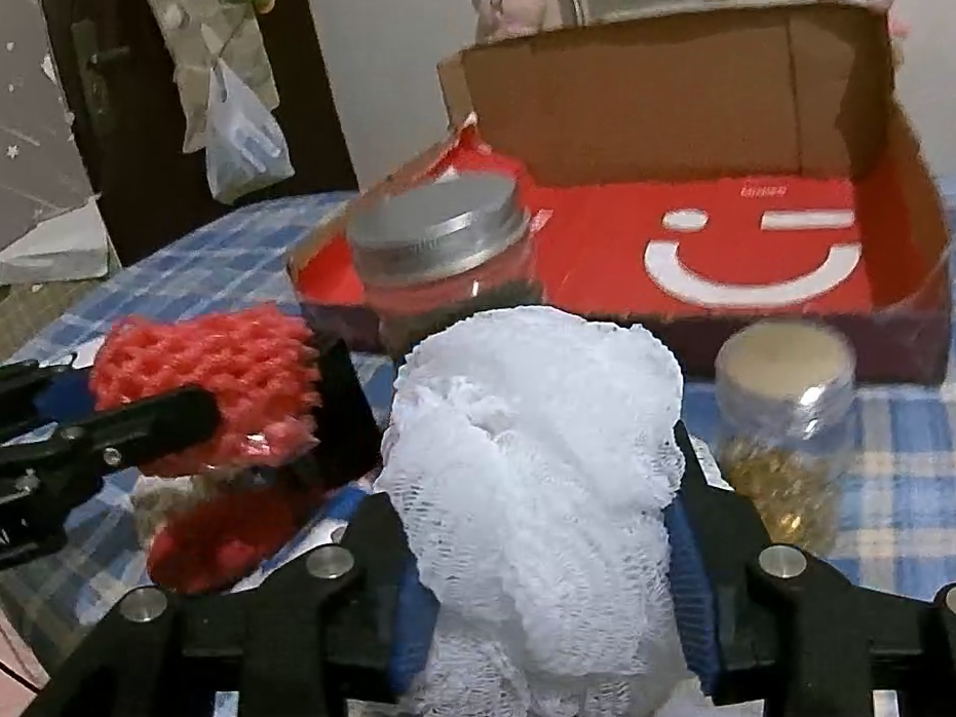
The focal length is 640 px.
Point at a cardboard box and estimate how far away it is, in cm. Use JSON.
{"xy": [735, 93], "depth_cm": 46.6}
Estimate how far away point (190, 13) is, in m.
1.224
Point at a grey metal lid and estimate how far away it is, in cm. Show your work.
Location: (444, 228)
Edges: (351, 252), (522, 207)
Apparent size = √((522 − 351)² + (252 − 207)²) = 177 px
Actual size ≈ 5.3 cm
Depth = focal length × actual size / apparent size = 640 × 5.3 / 177 = 19.2 cm
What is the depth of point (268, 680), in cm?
5.4
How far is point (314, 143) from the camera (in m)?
1.705
